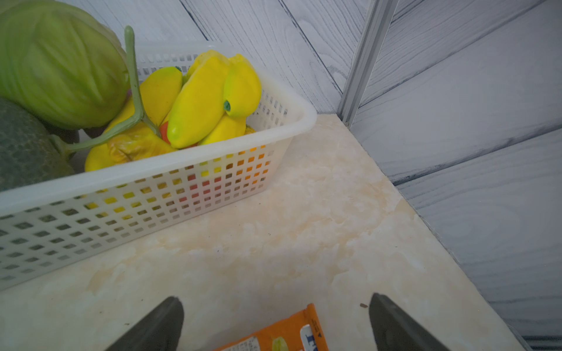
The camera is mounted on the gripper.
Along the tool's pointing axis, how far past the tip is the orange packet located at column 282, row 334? For the fingertips to be even with the orange packet located at column 282, row 334, the arm must advance 0.5 inches.
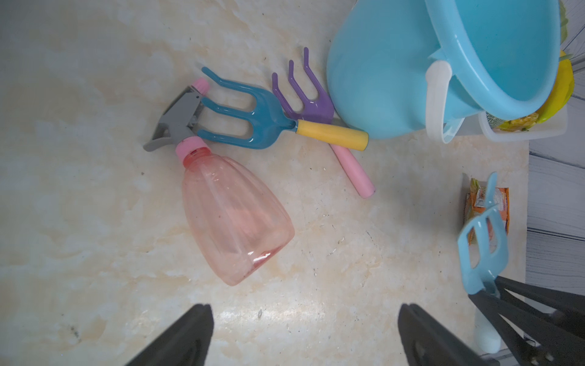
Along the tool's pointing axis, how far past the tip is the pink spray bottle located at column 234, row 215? For the fingertips to be even with the pink spray bottle located at column 234, row 215, the arm must advance 3.3 inches.
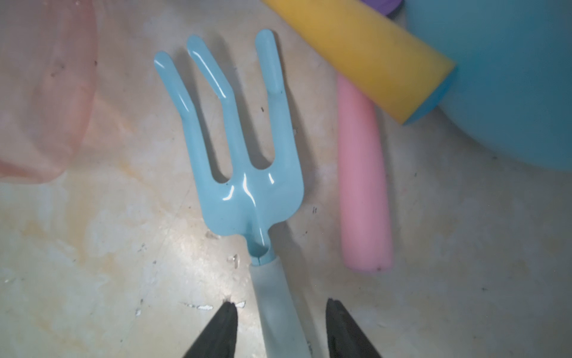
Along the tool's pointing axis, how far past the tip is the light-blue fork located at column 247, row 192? For the fingertips to be even with the light-blue fork located at column 247, row 192, the arm must advance 1.3 inches.
